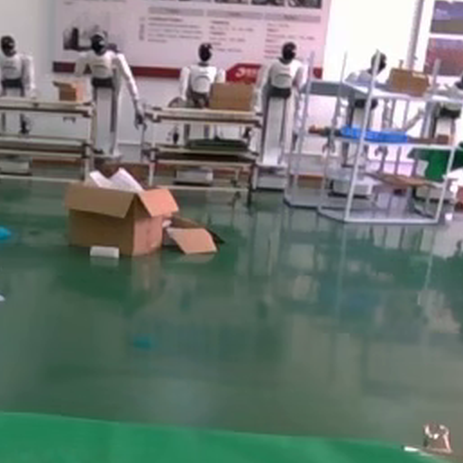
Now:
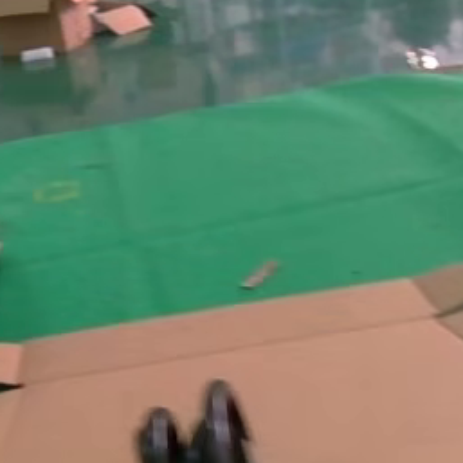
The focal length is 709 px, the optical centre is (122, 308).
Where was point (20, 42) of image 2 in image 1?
[92, 236]
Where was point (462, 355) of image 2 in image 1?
out of view
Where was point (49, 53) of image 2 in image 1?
[116, 253]
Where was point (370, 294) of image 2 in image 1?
out of view
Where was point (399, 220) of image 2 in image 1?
out of view
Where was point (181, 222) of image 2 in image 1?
out of view
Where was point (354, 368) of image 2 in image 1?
out of view
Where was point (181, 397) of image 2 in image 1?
out of view
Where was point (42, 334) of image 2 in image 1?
out of view
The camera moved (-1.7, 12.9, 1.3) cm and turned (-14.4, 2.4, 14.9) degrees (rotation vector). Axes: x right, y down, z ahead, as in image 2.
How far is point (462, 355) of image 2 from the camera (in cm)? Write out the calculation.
Same point in image 1: out of view, so can't triangulate
Estimated depth ≈ 33.0 cm
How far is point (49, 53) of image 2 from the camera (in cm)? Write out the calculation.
Same point in image 1: (116, 253)
Lens distortion: small
With the camera's turn undone = (116, 253) rotated by (14.4, -2.4, -14.9) degrees = (47, 76)
Shift in y = 76 - 53 = 23 px
Pixels from centre = 76 - 308 = -232 px
Depth = (focal length * move down - pixels from centre * move ahead) / shift = (709 * 12.9 - (-232) * 1.3) / 23 = (9146.1 - (-301.6)) / 23 = 9447.7 / 23 = 410.8 cm
